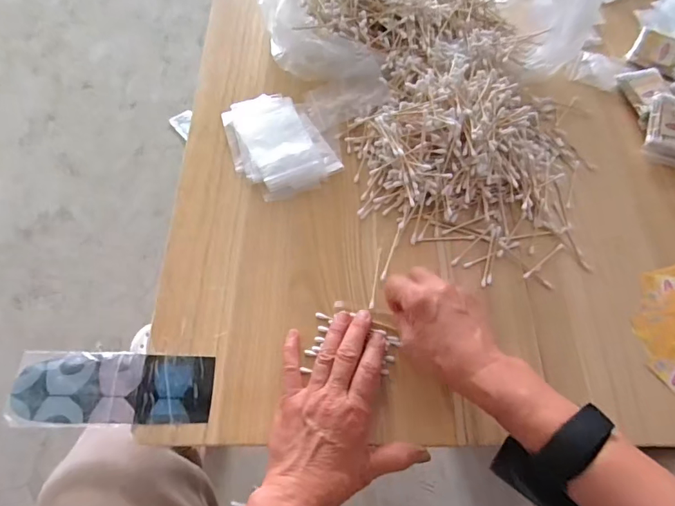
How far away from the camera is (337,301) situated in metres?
0.462

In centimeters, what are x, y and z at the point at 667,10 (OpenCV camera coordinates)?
(48.9, -35.9, 66.2)

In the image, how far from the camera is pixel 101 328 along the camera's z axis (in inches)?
36.73

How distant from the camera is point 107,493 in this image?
1.261ft

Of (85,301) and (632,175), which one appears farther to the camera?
(85,301)

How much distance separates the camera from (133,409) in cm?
40.5

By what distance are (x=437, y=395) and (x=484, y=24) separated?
0.531m

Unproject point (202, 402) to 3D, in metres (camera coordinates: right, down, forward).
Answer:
(-0.124, 0.138, 0.412)

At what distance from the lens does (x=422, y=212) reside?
0.501 meters

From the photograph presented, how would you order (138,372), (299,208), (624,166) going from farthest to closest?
(624,166), (299,208), (138,372)

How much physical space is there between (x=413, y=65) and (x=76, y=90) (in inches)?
41.92

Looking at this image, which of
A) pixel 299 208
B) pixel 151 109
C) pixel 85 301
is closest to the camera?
pixel 299 208

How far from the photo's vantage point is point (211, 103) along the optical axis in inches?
22.48

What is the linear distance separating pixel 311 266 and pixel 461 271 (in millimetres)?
162

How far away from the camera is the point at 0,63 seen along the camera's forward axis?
1.231 metres

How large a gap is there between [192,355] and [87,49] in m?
1.233

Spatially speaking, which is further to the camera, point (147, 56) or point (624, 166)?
point (147, 56)

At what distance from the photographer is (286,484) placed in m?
0.353

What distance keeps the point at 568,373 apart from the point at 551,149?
0.275 meters

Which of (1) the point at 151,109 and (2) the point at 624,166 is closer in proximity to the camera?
(2) the point at 624,166

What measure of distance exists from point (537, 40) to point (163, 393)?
0.629 m

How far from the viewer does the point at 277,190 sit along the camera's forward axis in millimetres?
506

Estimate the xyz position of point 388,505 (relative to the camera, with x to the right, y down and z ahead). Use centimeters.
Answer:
(9.6, 47.3, 83.6)
